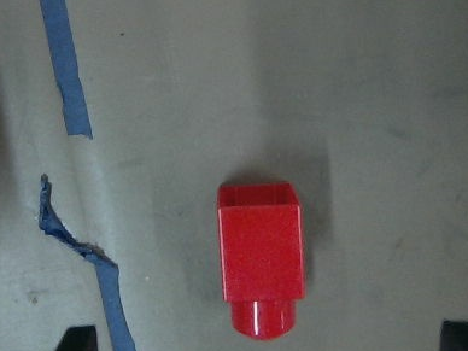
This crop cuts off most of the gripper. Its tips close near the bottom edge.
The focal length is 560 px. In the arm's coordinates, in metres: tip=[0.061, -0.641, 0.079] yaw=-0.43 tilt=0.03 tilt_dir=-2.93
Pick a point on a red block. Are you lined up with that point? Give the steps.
Red block: pixel (261, 223)
Spot straight below the gripper: (261, 275)
Gap right in the image: about 0.001 m
Gap up in the image: about 0.020 m
Image right, in the arm's axes = (cos(yaw), sin(yaw)) = (cos(-0.43), sin(-0.43)) = (0.909, -0.417)
Image up, in the arm's axes = (-sin(yaw), cos(yaw)) = (0.417, 0.909)
Move = gap right * image right + gap up * image up = 0.001 * (0.909, -0.417) + 0.020 * (0.417, 0.909) = (0.009, 0.018) m
New position = tip + move = (0.061, -0.641) + (0.009, 0.018) = (0.070, -0.623) m
Distance to move = sqrt(0.009^2 + 0.018^2) = 0.02012 m
Lined up (within 0.02 m)? 0.02012 >= 0.02, so no
